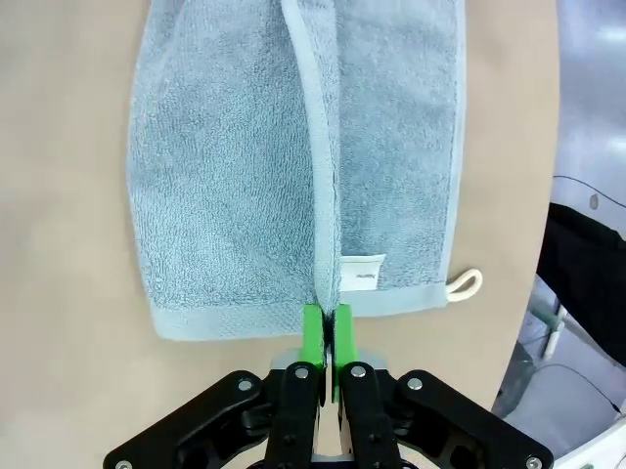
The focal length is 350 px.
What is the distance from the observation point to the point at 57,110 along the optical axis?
163 mm

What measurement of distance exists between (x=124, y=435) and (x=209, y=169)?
234mm

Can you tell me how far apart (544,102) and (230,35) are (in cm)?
22.3

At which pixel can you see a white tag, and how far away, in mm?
(360, 274), 223 mm

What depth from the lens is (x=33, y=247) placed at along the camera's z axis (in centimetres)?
18.4

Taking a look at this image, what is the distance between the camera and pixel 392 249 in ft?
0.728

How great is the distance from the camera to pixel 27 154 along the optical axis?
6.55 inches

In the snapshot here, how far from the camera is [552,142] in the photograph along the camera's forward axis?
0.222 meters

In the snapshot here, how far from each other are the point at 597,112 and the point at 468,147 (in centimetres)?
164.2

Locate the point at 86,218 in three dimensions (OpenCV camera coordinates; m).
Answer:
(-0.140, -0.016, 0.186)

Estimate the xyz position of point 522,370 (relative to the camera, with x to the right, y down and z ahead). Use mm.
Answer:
(658, 403, 937)

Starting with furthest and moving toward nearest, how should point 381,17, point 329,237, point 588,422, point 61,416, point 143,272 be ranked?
point 588,422 → point 61,416 → point 143,272 → point 381,17 → point 329,237

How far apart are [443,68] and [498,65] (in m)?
0.047

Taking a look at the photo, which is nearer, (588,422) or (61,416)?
(61,416)

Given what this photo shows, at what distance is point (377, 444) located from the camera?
7.9 centimetres

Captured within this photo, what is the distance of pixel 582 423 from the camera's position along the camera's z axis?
1.903 meters

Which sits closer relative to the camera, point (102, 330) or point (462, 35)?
point (462, 35)

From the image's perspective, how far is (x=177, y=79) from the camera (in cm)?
17.2
